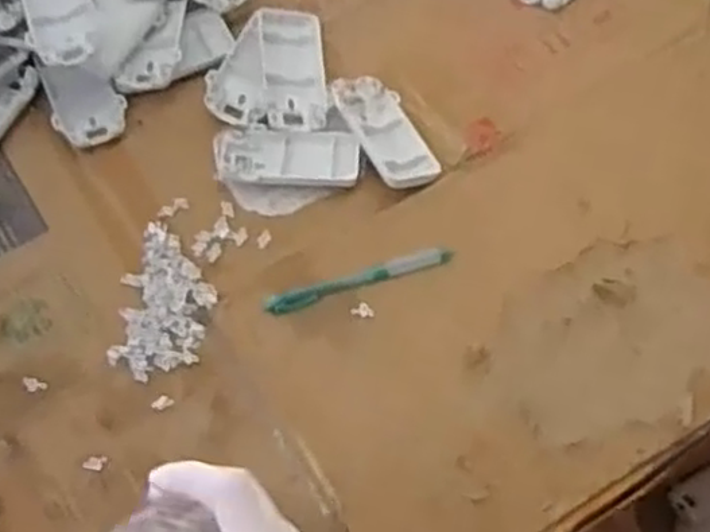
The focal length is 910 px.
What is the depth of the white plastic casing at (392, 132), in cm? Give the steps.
Edges: (352, 78), (418, 187)
Real size: about 9.0 cm
Size in pixels = sqrt((418 - 352)^2 + (187 - 78)^2) = 127 px
Distance = focal length * real size / size in pixels = 910 * 9.0 / 127 = 64.5 cm
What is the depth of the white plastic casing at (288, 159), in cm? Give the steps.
Edges: (214, 157), (361, 160)
Real size: about 10.4 cm
Size in pixels = sqrt((361 - 214)^2 + (160 - 157)^2) = 147 px
Distance = focal length * real size / size in pixels = 910 * 10.4 / 147 = 64.4 cm
